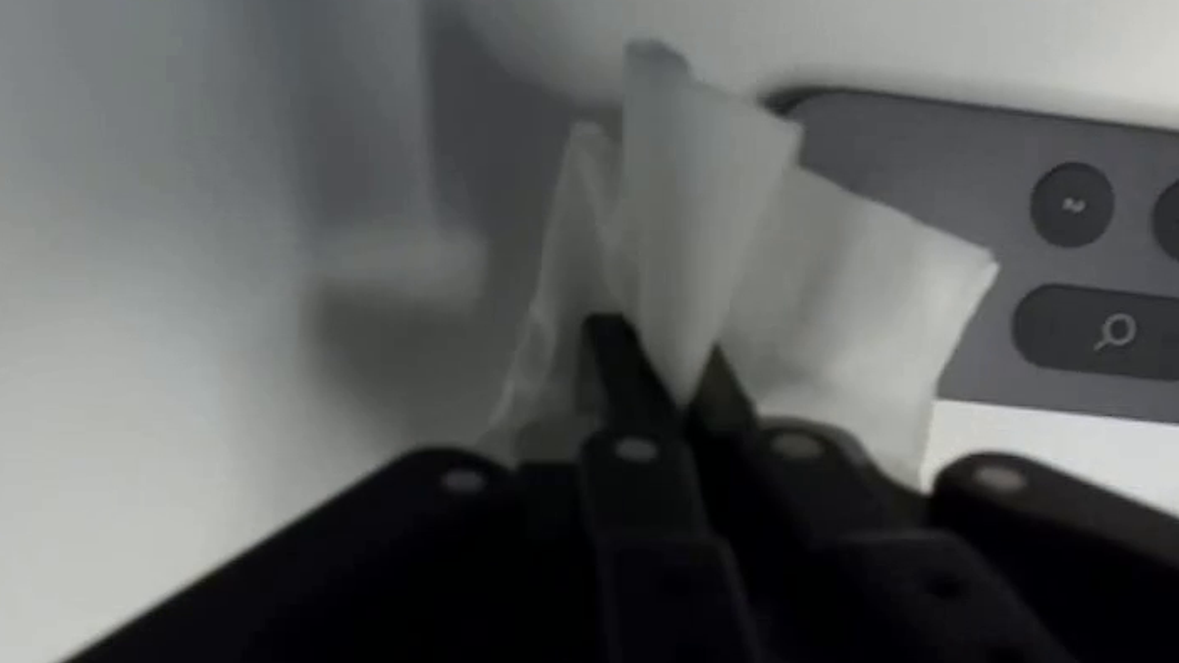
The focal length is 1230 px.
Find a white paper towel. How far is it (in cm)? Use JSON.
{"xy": [710, 242], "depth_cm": 15.7}
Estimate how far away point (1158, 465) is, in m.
0.203
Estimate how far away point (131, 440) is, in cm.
19.4
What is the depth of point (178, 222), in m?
0.191
